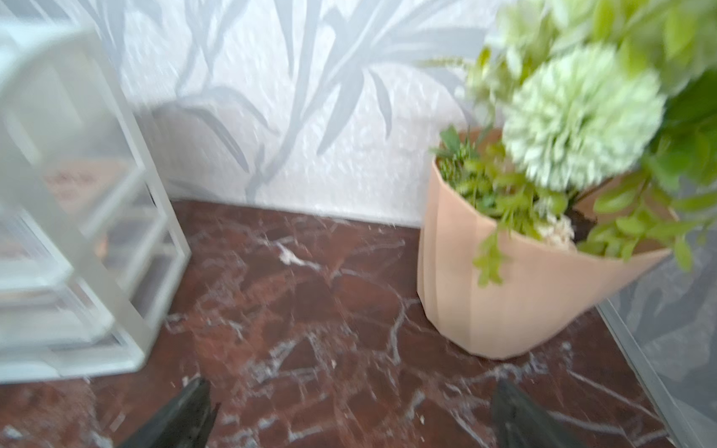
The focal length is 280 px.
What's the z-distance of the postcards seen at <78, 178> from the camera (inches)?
Close to 9.2 inches.
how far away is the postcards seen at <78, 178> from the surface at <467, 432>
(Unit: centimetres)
About 41.6 centimetres, straight-line.
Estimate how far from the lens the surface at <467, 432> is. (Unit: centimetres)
The depth is 27.9 centimetres.
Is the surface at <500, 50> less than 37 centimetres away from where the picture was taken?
yep
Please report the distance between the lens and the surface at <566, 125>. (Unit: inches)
Close to 5.7 inches.
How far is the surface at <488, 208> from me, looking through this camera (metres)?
Around 0.239 metres.
